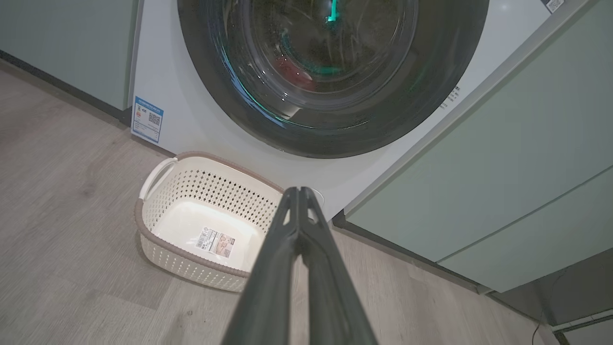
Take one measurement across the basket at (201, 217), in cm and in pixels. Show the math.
True size ≈ 24.7 cm
Opposite edges: (177, 274), (225, 161)
Apparent size = sqrt((225 - 177)^2 + (274 - 161)^2) = 123 px
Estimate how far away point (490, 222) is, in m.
0.678
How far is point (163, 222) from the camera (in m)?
0.517
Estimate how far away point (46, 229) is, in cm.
41.3
